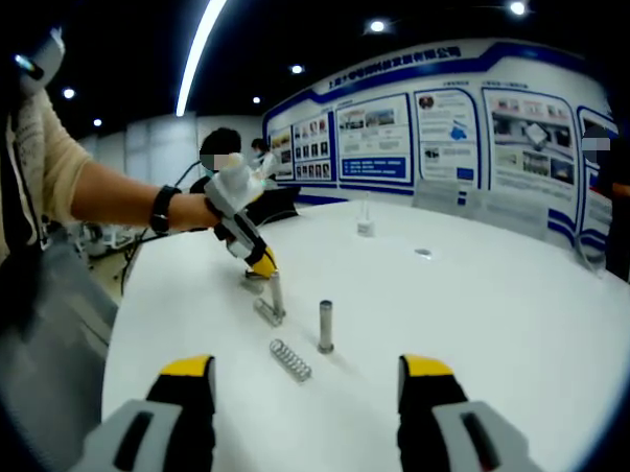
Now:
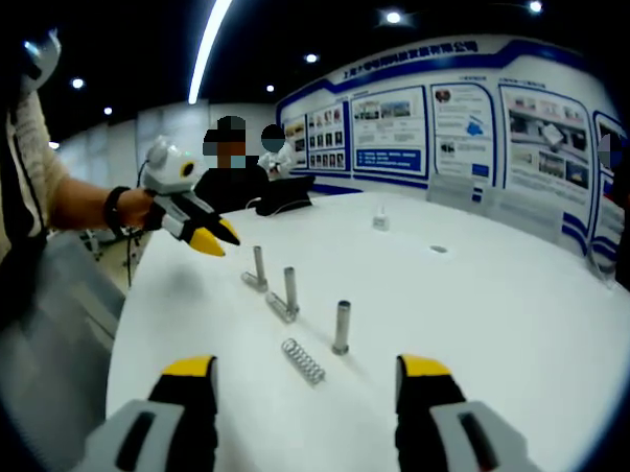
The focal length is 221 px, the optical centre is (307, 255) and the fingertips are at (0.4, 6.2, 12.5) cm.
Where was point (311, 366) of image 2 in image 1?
[298, 364]
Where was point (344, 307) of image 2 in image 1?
[326, 306]
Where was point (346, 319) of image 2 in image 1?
[328, 318]
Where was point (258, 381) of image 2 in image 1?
[248, 380]
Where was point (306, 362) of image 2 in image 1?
[293, 361]
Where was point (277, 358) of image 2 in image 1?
[265, 358]
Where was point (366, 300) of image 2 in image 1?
[351, 302]
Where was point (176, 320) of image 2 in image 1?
[169, 323]
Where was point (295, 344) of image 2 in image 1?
[282, 344]
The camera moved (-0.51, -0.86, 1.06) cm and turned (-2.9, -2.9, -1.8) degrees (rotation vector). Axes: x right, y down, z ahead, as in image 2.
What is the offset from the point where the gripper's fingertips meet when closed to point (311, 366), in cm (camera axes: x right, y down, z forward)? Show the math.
Match in image 1: (298, 364)
Lens distortion: small
With the camera's turn undone = (298, 364) rotated by (2.9, 2.9, 1.8) degrees = (306, 350)
Shift in y = 350 - 366 = -16 px
Pixels from centre = 350 - 255 = 95 px
Depth = (focal length * move down - pixels from centre * move ahead) / shift = (221 * (-0.86) - 95 * 1.06) / (-16) = (-190.06 - 100.7) / (-16) = -290.76 / (-16) = 18.2 cm
Right of the camera ≈ 0.3 cm
Down from the camera ≈ 10.1 cm
Offset = (right, down, depth) - fingertips = (0.3, 10.1, 18.2) - (0.4, 6.2, 12.5) = (-0.1, 3.9, 5.7) cm
Between the fingers? no
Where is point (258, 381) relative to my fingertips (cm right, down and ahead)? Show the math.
Match in image 1: (248, 380)
Lens distortion: large, but it has little effect on this depth
With the camera's turn undone = (248, 380) rotated by (2.9, 2.9, 1.8) degrees = (258, 363)
Shift in y = 363 - 381 = -18 px
Pixels from centre = 363 - 255 = 108 px
Depth = (focal length * move down - pixels from centre * move ahead) / shift = (221 * (-0.86) - 108 * 1.06) / (-18) = (-190.06 - 114.48) / (-18) = -304.54 / (-18) = 16.9 cm
Right of the camera ≈ -4.4 cm
Down from the camera ≈ 11.2 cm
Offset = (right, down, depth) - fingertips = (-4.4, 11.2, 16.9) - (0.4, 6.2, 12.5) = (-4.8, 5.0, 4.4) cm
Between the fingers? no
